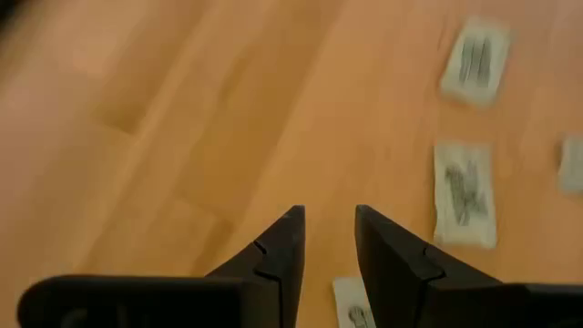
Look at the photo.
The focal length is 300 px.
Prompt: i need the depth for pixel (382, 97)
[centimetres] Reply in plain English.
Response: The camera sees pixel (382, 97) at a depth of 19.3 cm.

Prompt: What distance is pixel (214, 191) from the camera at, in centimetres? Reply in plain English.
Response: In camera coordinates, pixel (214, 191) has a depth of 18.4 cm.

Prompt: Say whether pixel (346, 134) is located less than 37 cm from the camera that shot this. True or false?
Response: true

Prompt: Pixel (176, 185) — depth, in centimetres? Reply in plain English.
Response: The z-distance from the camera to pixel (176, 185) is 18.6 cm.

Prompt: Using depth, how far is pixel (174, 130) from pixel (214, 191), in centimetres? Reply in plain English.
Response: Straight-line distance, pixel (174, 130) to pixel (214, 191): 5.1 cm.

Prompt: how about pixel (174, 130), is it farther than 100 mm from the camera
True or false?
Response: true

